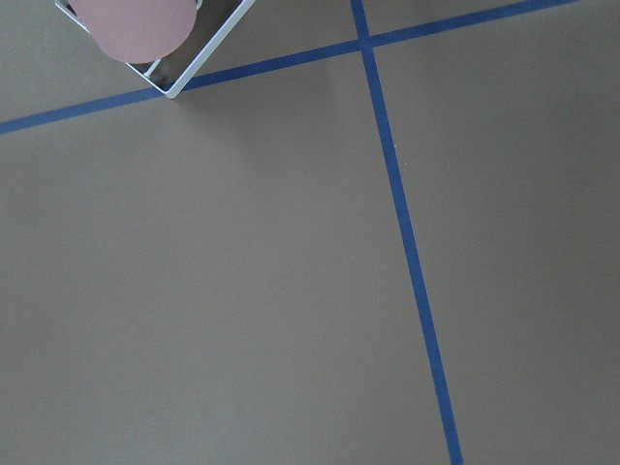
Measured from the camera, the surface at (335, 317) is 0.38 m away.
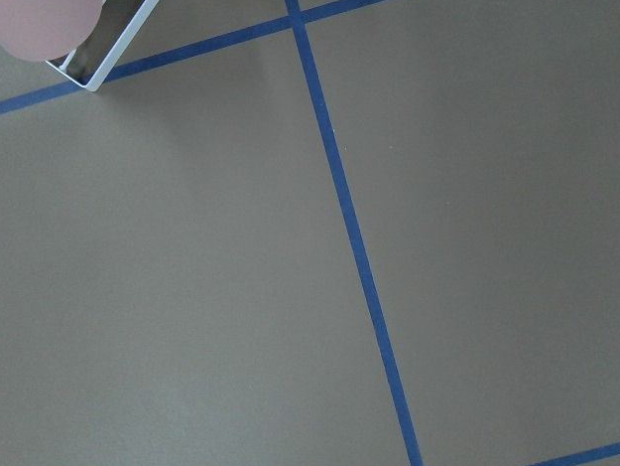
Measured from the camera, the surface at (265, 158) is 0.37 m away.
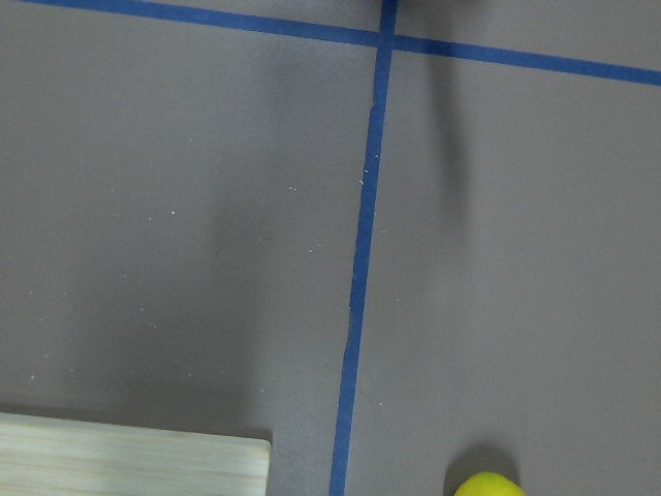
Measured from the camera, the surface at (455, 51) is 0.32 m away.
